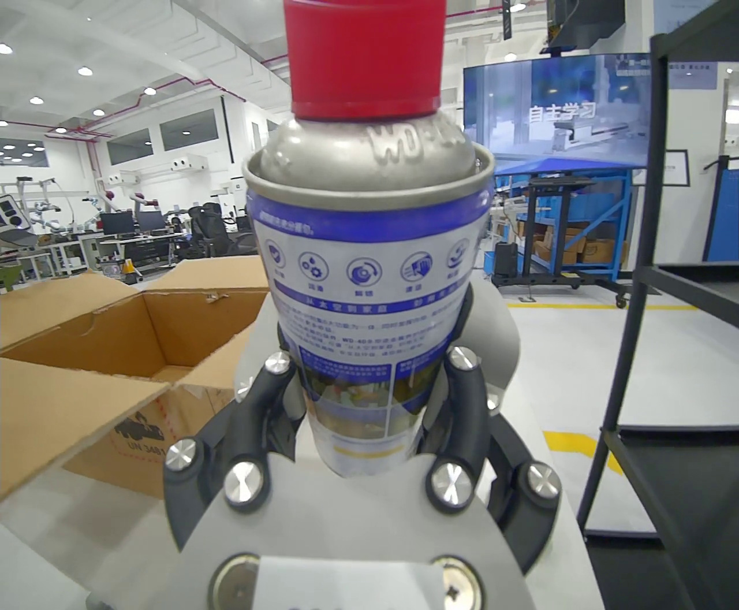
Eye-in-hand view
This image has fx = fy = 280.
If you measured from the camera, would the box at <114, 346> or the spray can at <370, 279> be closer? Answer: The spray can
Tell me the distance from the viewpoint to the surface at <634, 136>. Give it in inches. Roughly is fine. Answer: 73 in
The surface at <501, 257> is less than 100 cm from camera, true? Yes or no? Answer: No
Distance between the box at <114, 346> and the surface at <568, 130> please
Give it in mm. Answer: 2898 mm
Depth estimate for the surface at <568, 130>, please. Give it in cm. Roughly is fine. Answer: 195 cm
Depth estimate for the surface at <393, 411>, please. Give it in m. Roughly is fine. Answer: 0.09 m
